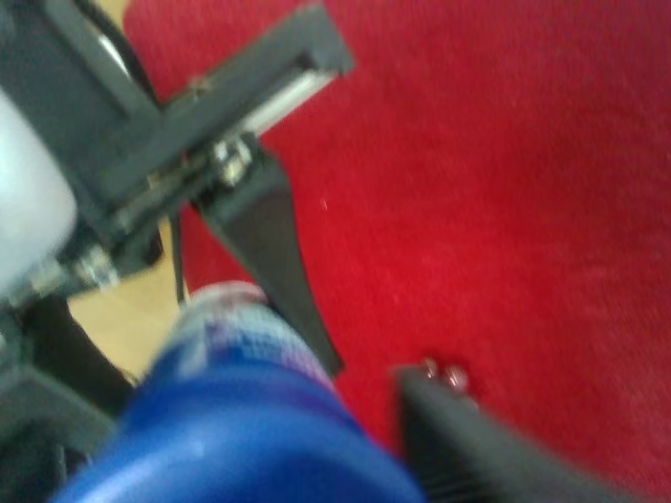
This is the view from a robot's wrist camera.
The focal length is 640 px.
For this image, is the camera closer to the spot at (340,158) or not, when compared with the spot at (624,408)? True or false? False
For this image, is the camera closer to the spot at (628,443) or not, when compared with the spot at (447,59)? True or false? True
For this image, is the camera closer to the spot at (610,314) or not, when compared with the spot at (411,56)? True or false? True
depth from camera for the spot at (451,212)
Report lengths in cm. 48.7
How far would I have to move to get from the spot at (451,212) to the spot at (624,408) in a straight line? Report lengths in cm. 17.9
